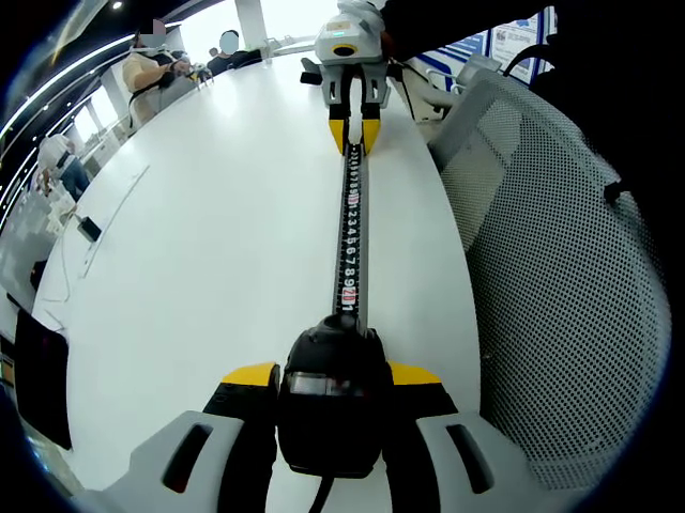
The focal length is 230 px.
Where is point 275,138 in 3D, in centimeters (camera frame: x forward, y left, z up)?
(33.0, 10.3, 20.3)

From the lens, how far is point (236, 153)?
320 millimetres

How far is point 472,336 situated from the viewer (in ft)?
0.522

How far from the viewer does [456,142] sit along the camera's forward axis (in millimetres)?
251

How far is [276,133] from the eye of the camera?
34.2cm

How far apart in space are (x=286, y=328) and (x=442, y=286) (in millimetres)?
137

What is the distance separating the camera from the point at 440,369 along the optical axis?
0.149 meters

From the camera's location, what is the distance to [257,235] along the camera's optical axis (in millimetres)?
223

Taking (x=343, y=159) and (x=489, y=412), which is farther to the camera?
(x=343, y=159)

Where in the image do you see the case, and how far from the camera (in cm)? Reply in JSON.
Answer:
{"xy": [333, 400], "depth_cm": 7.5}

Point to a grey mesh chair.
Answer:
[546,267]

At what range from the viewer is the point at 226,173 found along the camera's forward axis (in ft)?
0.952

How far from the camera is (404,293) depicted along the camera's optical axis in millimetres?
183

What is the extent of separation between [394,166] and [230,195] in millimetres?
214

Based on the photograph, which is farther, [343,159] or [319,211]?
[343,159]

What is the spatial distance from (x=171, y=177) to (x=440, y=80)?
2.652 metres

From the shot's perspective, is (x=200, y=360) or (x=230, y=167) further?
(x=230, y=167)

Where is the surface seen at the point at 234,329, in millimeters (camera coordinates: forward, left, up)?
(173, 87, -59)

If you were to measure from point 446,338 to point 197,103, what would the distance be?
1057 millimetres

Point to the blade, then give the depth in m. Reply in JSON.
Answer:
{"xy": [351, 234], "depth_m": 0.214}
